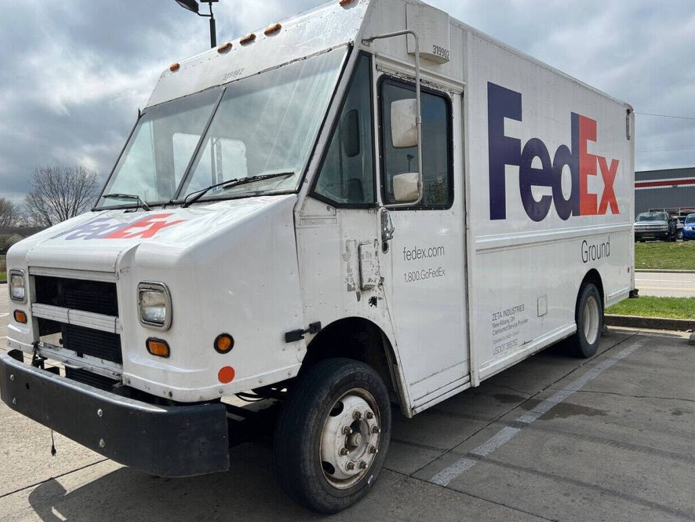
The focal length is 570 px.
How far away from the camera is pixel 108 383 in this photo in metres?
3.27

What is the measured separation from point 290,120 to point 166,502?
8.36 ft

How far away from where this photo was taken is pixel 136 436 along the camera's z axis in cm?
276

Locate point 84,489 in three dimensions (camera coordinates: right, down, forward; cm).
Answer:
(-179, 156, 388)

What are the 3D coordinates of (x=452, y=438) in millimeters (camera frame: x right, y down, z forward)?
(838, 1419, 4551)

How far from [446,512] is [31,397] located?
8.49 ft

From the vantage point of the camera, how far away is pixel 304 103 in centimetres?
342

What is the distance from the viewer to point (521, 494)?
11.7 ft

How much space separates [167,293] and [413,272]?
70.5 inches

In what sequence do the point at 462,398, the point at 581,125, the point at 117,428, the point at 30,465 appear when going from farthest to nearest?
1. the point at 581,125
2. the point at 462,398
3. the point at 30,465
4. the point at 117,428

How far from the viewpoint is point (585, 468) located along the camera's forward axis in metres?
3.92

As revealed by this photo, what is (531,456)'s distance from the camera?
164 inches

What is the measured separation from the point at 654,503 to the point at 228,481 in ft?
8.92

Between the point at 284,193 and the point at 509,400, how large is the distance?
348 cm

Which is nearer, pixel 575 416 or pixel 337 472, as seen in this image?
pixel 337 472

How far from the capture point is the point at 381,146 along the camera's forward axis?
3.61 m

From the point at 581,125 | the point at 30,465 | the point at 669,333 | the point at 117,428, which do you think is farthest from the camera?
the point at 669,333

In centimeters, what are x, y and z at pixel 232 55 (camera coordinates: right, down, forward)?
(-83, -148, 408)

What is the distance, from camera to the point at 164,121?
4327 millimetres

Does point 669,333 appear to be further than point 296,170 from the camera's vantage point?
Yes

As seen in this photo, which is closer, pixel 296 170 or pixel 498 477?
pixel 296 170

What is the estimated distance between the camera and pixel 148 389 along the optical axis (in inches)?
112

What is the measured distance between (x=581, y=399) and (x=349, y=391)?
10.0ft
